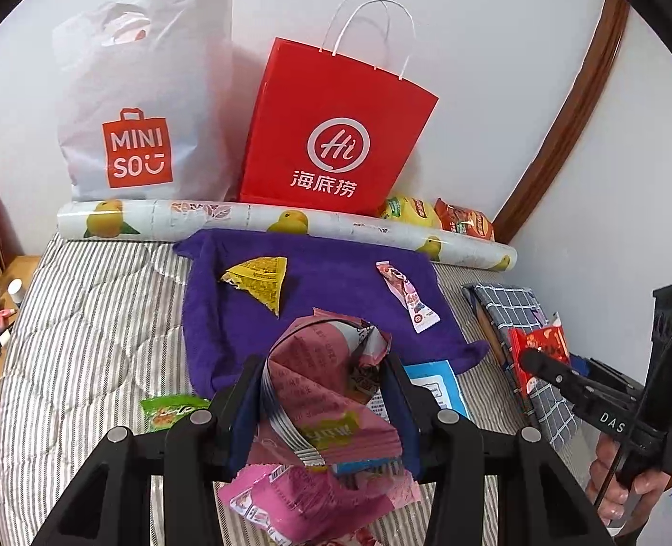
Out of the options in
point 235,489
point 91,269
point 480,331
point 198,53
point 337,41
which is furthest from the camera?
point 480,331

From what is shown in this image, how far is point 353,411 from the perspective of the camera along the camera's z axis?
0.090m

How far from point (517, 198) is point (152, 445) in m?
0.868

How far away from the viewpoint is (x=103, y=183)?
10.52 inches

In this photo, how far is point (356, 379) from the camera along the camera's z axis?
105mm

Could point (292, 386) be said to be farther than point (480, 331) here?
No

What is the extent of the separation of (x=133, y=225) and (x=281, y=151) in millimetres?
214

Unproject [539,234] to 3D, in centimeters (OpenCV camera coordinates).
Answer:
(56.0, -11.3, 65.4)

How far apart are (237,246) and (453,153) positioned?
488mm

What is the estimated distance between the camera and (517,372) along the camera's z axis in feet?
0.634

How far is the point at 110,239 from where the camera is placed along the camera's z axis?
30.1 cm

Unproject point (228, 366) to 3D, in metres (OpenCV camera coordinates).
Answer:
(-0.098, 0.086, 0.245)

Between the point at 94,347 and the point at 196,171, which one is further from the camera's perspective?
the point at 196,171

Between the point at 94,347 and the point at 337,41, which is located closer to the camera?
the point at 94,347

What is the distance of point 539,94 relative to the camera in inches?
18.14

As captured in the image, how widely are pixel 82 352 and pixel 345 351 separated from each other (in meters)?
0.284

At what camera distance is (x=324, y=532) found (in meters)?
0.151

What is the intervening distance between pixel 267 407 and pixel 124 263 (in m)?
0.324

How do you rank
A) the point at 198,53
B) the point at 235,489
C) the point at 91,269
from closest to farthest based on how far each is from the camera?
the point at 235,489 → the point at 198,53 → the point at 91,269

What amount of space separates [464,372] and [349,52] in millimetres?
518

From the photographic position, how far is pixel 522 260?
2.324ft

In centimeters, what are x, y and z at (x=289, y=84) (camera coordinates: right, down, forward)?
(-5.1, -22.0, 28.4)

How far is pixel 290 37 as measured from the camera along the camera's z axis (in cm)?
32.2
